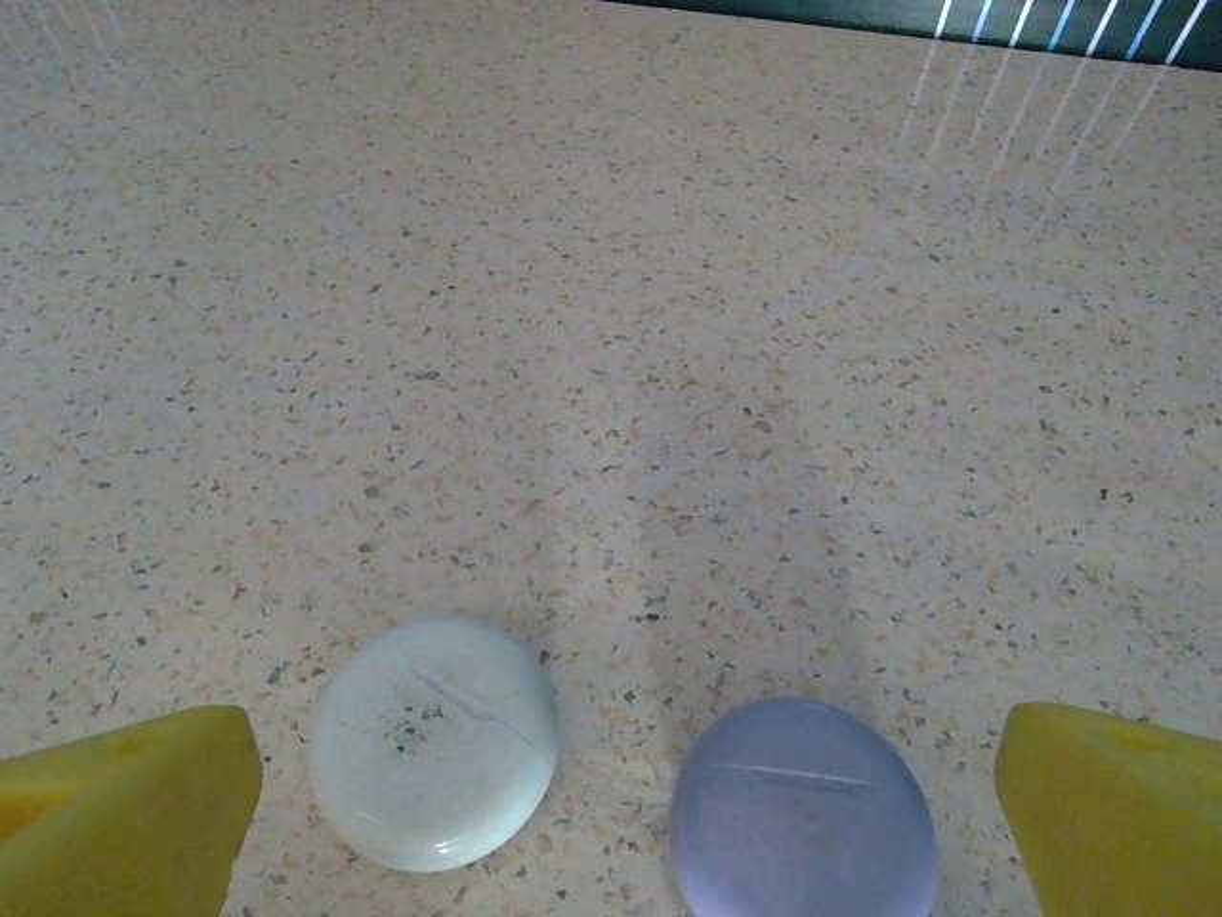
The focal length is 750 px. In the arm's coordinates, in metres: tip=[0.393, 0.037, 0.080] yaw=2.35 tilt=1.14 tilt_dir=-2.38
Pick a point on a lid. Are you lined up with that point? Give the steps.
Lid: at (799, 812)
Where the gripper would land, going straight down: (612, 865)
Gap right in the image ~ 0.034 m
Gap up in the image ~ 0.004 m
Image right, in the arm's axes = (cos(yaw), sin(yaw)) = (cos(2.35), sin(2.35)) = (-0.703, 0.711)
Image up, in the arm's axes = (-sin(yaw), cos(yaw)) = (-0.711, -0.703)
Move = gap right * image right + gap up * image up = 0.034 * (-0.703, 0.711) + 0.004 * (-0.711, -0.703) = (-0.027, 0.021) m
Target = tip + move = (0.393, 0.037) + (-0.027, 0.021) = (0.366, 0.058) m
Length of the move = sqrt((-0.027)**2 + 0.021**2) = 0.034 m
Lined up (within 0.02 m)? 0.034 >= 0.02, so no
